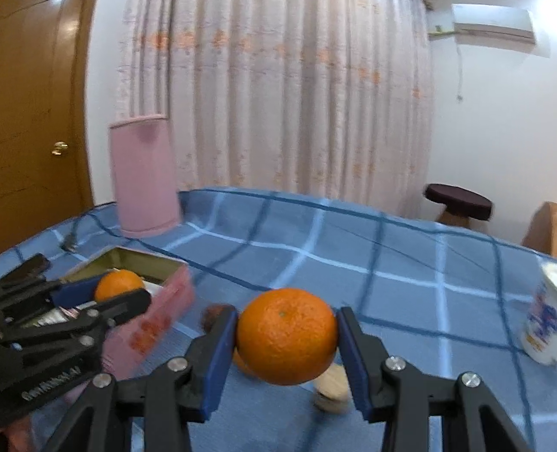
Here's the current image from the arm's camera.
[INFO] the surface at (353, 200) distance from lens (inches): 71.7
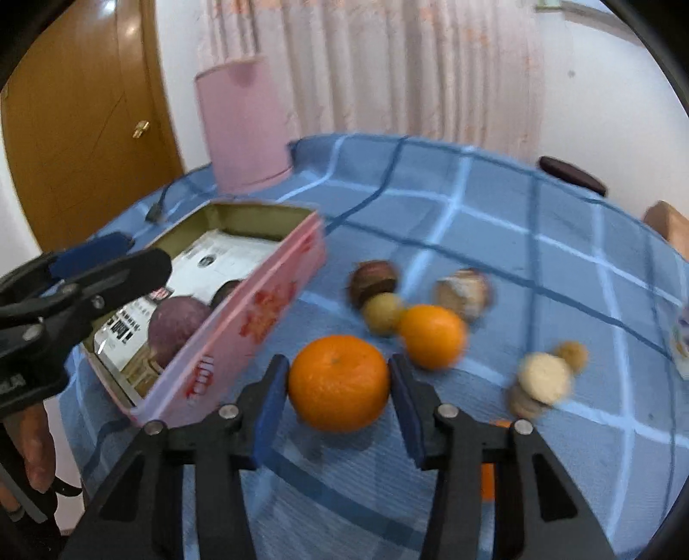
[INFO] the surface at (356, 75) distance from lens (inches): 34.6
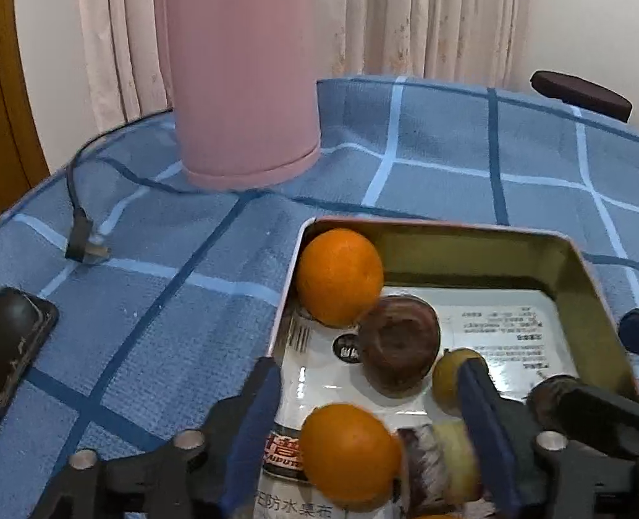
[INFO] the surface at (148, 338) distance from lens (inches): 7.6
